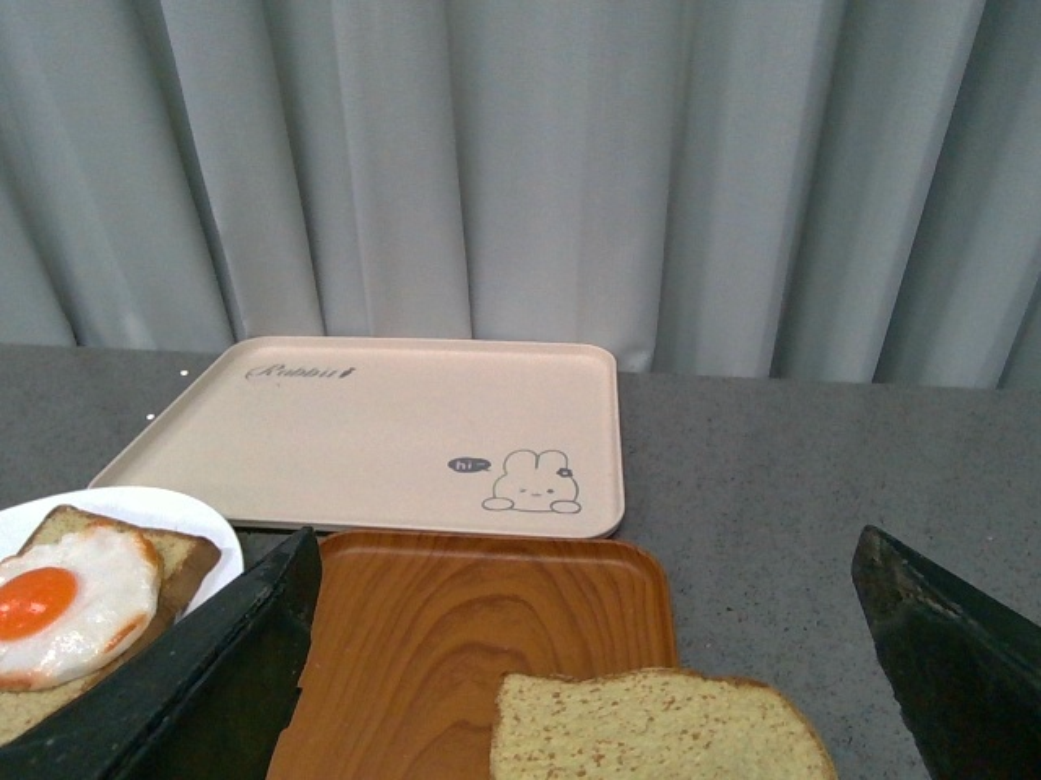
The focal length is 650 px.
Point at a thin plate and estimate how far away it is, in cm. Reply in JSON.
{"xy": [331, 434], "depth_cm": 53.0}
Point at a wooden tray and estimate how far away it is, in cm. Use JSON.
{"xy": [428, 616], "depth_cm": 37.2}
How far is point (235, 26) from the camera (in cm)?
49.3
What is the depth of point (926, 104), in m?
0.49
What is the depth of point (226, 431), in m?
0.54
